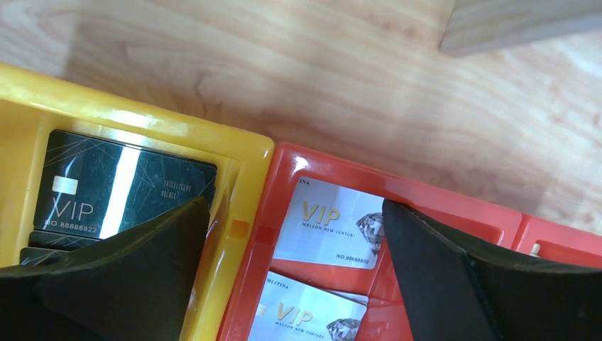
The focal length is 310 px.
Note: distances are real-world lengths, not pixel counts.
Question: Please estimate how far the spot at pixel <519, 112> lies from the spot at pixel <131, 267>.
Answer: 26.0 centimetres.

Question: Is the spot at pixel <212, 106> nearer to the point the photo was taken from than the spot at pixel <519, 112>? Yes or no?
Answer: Yes.

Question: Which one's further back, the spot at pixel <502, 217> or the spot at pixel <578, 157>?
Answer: The spot at pixel <578, 157>.

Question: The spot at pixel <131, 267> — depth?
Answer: 7.8 centimetres.

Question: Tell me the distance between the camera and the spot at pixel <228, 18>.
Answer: 16.8 centimetres.

